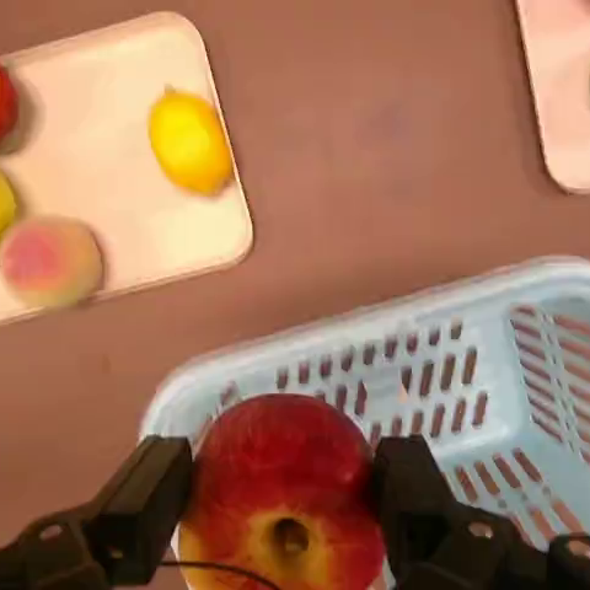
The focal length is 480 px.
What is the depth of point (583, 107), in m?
0.420
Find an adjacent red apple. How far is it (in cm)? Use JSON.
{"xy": [279, 510], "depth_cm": 12.1}
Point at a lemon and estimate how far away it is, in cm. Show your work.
Location: (188, 141)
Opposite edges: (172, 90), (205, 193)
Size in pixels = sqrt((205 - 172)**2 + (193 - 90)**2) = 108 px
Actual size ~ 8.4 cm
Depth = focal length * actual size / size in pixels = 480 * 8.4 / 108 = 37.3 cm
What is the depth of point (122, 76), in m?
0.417
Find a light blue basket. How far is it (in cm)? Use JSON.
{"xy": [527, 371], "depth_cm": 43.5}
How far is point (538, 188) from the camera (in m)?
0.434
